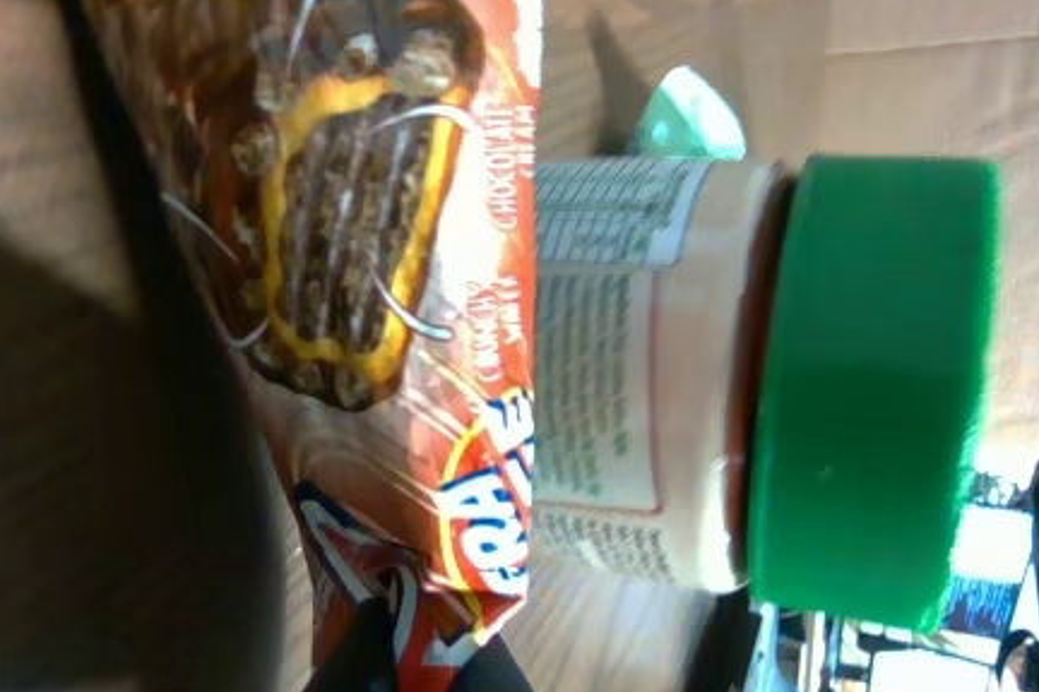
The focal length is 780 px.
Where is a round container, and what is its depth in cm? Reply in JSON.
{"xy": [763, 296], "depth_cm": 9.4}
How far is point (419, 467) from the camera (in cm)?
7.5
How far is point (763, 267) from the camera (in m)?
0.094
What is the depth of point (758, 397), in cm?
9.3
